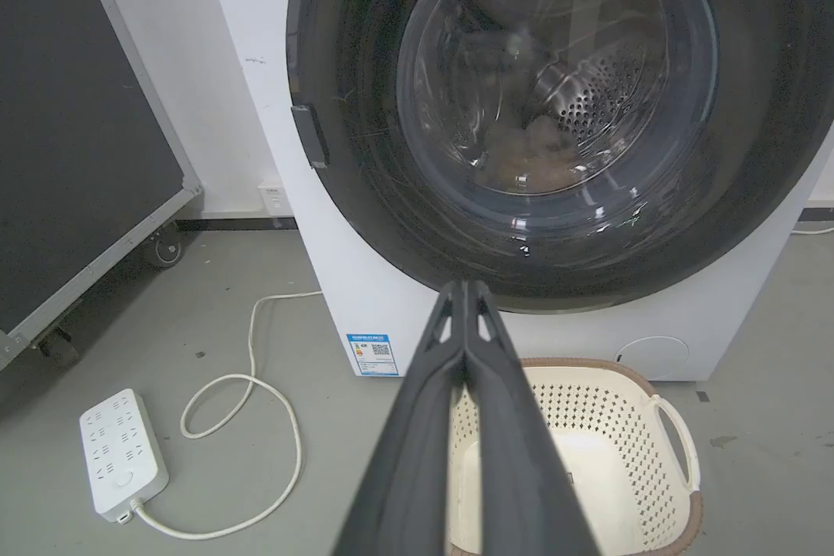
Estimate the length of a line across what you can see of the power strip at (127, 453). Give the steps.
True size ~ 11.2 cm
Edge pixels: (87, 468), (157, 444)
Size in the image = sqrt((157 - 87)**2 + (468 - 444)**2) = 74 px
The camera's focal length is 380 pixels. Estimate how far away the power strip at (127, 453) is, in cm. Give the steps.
Distance from the camera = focal length * true size / size in the image = 380 * 11.2 / 74 = 57.5 cm
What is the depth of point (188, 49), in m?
0.865
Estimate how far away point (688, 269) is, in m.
0.420
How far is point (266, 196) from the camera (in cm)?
107.9
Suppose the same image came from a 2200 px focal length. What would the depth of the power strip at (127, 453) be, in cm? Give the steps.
Distance from the camera = focal length * true size / size in the image = 2200 * 11.2 / 74 = 333.0 cm
